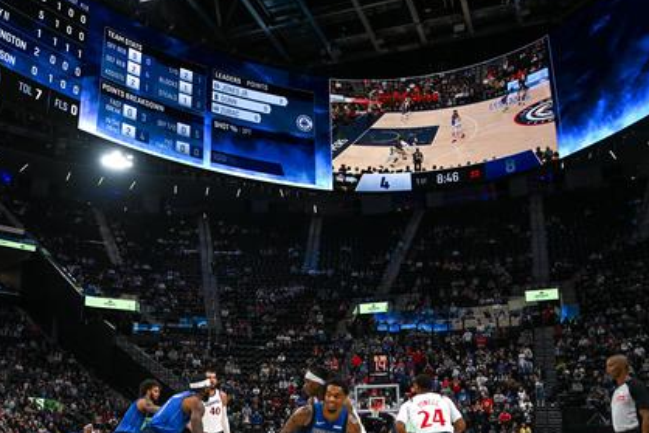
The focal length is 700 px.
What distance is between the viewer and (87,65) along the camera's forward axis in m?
28.1

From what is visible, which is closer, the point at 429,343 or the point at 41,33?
the point at 41,33

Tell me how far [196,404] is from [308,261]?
34.4 meters

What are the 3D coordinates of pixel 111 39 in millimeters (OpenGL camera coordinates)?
(-9123, 7573, -29634)

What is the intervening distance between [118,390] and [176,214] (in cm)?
1381

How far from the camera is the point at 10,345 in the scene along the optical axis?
32392mm

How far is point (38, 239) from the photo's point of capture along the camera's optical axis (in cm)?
3666

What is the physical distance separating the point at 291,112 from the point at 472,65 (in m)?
9.99

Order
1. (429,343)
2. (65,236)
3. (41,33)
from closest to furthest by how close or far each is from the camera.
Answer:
(41,33)
(429,343)
(65,236)

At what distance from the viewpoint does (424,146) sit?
37.9 metres

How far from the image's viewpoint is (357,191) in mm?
37364

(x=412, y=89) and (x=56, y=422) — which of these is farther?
(x=412, y=89)

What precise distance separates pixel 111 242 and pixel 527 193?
23.9m

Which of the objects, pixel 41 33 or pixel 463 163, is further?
pixel 463 163

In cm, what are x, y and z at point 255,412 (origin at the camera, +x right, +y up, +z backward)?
(-288, -818, -2889)

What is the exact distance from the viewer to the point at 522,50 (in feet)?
122

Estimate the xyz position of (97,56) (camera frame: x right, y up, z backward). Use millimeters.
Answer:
(-9447, 6657, -28714)

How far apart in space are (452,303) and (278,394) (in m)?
10.7

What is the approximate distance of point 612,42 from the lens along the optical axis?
33048 millimetres

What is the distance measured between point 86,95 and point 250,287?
1557 centimetres

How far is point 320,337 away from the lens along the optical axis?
34.9m

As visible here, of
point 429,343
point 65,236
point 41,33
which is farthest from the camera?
point 65,236

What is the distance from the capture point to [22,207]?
38636 millimetres
